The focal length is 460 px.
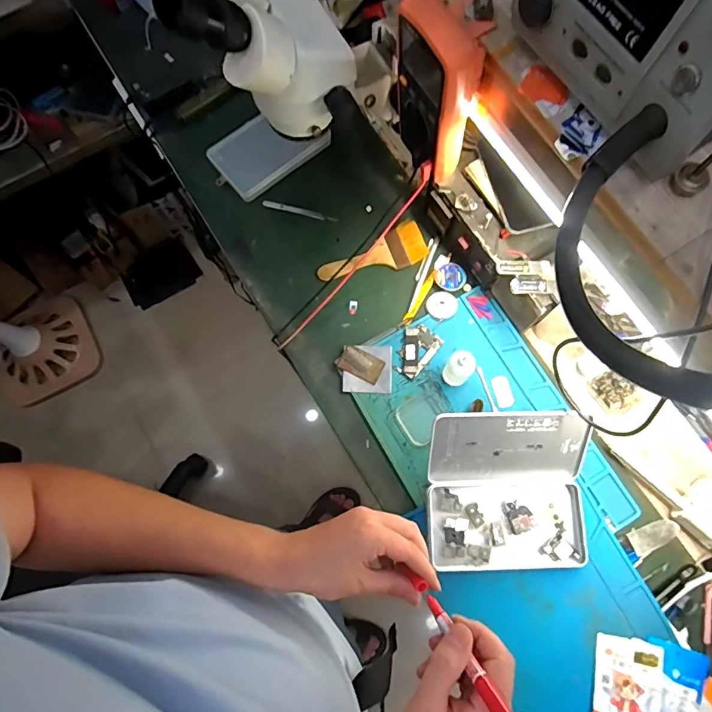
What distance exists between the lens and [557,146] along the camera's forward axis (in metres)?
0.390

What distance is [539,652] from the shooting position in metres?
0.526

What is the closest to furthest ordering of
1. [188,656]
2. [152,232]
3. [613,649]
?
[188,656]
[613,649]
[152,232]

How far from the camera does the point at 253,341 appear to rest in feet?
5.152

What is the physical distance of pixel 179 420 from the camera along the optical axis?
1.520 metres

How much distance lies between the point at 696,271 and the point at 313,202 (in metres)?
0.531

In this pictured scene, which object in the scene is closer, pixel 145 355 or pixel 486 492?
pixel 486 492

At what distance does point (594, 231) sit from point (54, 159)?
1122 mm

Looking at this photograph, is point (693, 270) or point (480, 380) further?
point (480, 380)

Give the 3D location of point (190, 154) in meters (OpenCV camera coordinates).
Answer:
(-0.251, -0.306, 0.737)

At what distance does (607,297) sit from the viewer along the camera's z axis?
0.327m

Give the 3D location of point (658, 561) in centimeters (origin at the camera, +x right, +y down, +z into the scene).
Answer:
(38.5, 26.1, 55.1)

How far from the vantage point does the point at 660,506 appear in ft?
1.865

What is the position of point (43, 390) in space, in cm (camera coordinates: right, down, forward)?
(-91.4, 10.4, 139.7)

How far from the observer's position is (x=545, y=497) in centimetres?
56.6

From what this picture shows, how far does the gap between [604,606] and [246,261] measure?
2.183ft

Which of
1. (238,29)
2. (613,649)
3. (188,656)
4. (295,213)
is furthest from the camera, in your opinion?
(295,213)

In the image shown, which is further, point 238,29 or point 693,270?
point 238,29

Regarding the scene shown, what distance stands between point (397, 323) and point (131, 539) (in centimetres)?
42.3

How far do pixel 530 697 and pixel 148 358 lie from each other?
1.368 m

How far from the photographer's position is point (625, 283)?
33.9 cm

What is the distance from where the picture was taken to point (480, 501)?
55.9 centimetres

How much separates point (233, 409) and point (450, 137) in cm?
125.1
